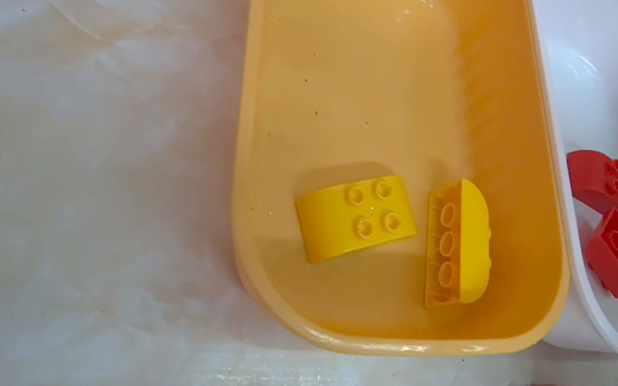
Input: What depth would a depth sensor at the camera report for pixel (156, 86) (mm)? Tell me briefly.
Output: About 238 millimetres from the camera.
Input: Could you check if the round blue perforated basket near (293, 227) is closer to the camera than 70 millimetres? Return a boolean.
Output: The camera can't see the round blue perforated basket from here.
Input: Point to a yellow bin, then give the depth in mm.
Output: (247, 138), 172 millimetres
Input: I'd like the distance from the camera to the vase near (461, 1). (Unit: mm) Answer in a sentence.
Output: I can't answer that: there isn't a vase in the photo.
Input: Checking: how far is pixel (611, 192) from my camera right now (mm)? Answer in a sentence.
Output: It's about 292 millimetres away.
